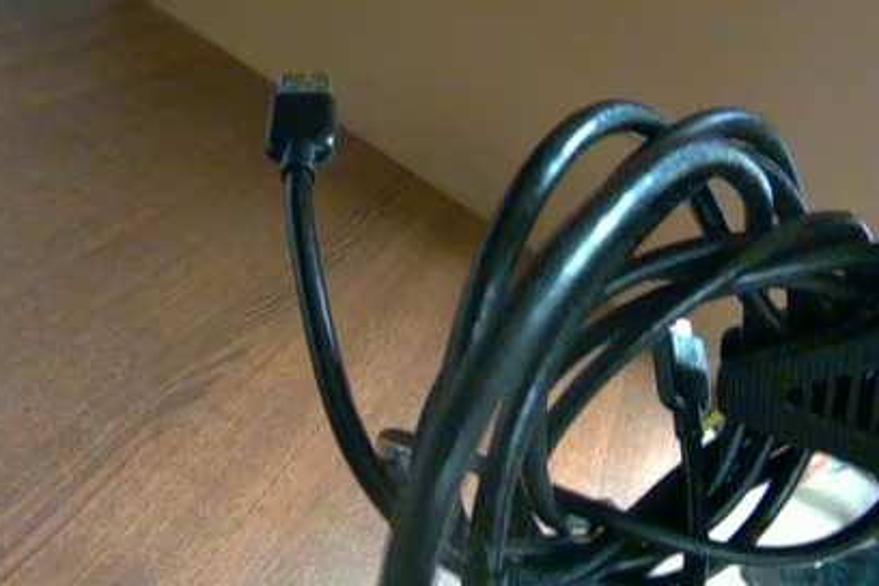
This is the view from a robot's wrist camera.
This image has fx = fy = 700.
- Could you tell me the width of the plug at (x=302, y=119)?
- 1.5 centimeters
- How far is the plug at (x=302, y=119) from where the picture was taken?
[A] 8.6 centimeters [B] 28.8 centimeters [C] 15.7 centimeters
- C
